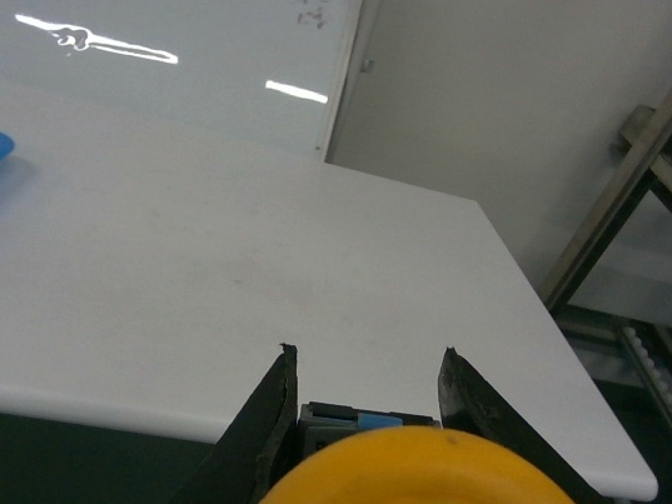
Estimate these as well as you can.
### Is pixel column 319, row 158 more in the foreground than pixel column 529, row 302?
no

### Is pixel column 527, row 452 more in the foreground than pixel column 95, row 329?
yes

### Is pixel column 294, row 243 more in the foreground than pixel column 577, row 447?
no

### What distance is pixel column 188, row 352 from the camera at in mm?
379 mm

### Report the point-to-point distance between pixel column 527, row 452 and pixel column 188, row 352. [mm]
340 mm

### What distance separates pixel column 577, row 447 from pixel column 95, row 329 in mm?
404 mm

